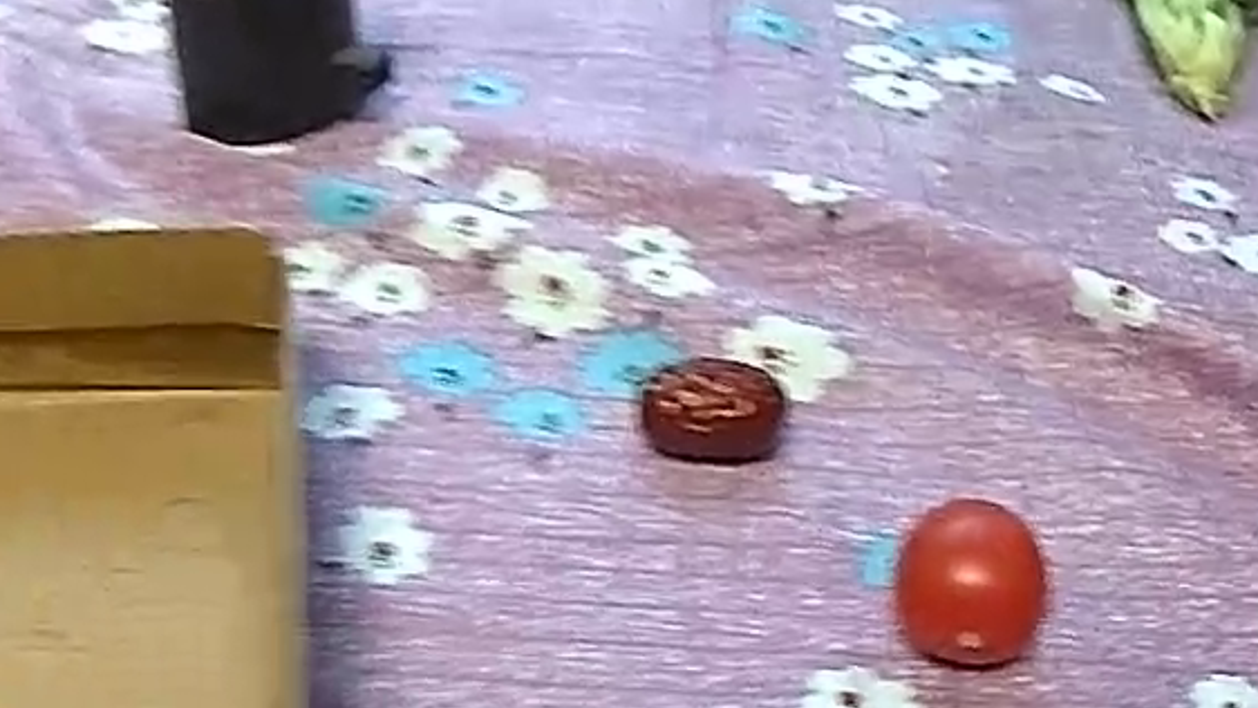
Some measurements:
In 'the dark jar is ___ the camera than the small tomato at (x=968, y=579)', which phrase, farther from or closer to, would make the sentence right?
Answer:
Farther from.
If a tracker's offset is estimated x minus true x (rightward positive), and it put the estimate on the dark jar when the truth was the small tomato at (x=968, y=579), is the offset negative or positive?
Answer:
Negative.
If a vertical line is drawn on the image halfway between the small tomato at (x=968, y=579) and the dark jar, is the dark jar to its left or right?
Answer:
Left.
